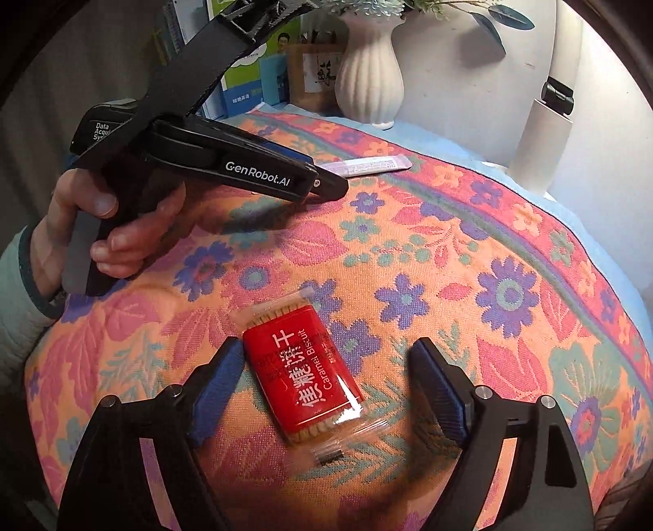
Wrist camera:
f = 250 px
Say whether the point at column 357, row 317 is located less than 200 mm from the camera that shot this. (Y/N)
Y
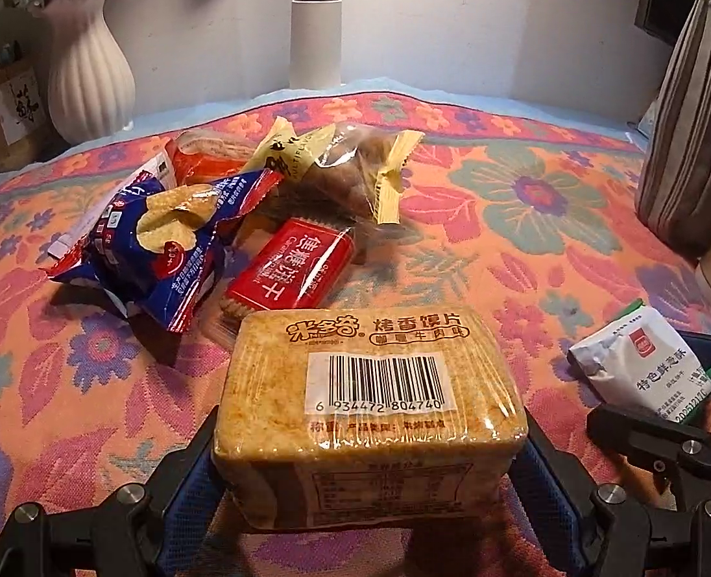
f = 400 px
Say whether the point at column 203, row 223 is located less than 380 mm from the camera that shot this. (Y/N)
Y
